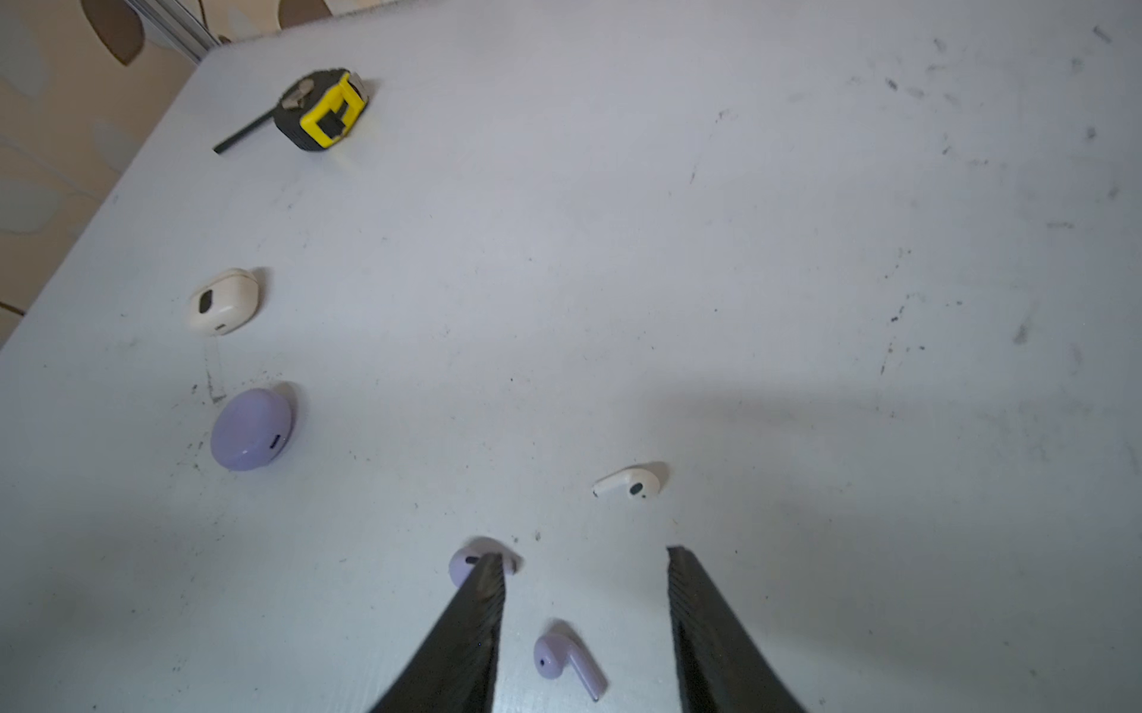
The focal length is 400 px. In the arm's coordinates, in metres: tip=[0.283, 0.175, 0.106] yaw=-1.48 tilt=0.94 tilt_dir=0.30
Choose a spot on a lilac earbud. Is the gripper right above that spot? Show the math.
Lilac earbud: pixel (557, 649)
Where the gripper would land: (640, 566)
Offset right in the image ≈ -0.037 m
Offset up in the image ≈ -0.031 m
Image right, in the arm's axes = (cos(yaw), sin(yaw)) = (cos(-1.48), sin(-1.48)) = (0.091, -0.996)
Image up, in the arm's axes = (-sin(yaw), cos(yaw)) = (0.996, 0.091)
Move = offset right × image right + offset up × image up = -0.037 × (0.091, -0.996) + (-0.031) × (0.996, 0.091) = (-0.034, 0.034) m
Goal = tip + move = (0.283, 0.175) + (-0.034, 0.034) = (0.249, 0.209) m
Length of the move = √((-0.034)² + 0.034²) = 0.048 m
Lined up (within 0.02 m)? 0.048 ≥ 0.02, so no
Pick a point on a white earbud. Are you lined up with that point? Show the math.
White earbud: pixel (636, 481)
Where the gripper would land: (640, 566)
Offset right in the image ≈ 0.001 m
Offset up in the image ≈ 0.033 m
Image right, in the arm's axes = (cos(yaw), sin(yaw)) = (cos(-1.48), sin(-1.48)) = (0.091, -0.996)
Image up, in the arm's axes = (-sin(yaw), cos(yaw)) = (0.996, 0.091)
Move = offset right × image right + offset up × image up = 0.001 × (0.091, -0.996) + 0.033 × (0.996, 0.091) = (0.033, 0.002) m
Goal = tip + move = (0.283, 0.175) + (0.033, 0.002) = (0.316, 0.177) m
Length of the move = √(0.033² + 0.002²) = 0.033 m
Lined up (within 0.02 m)? 0.033 ≥ 0.02, so no
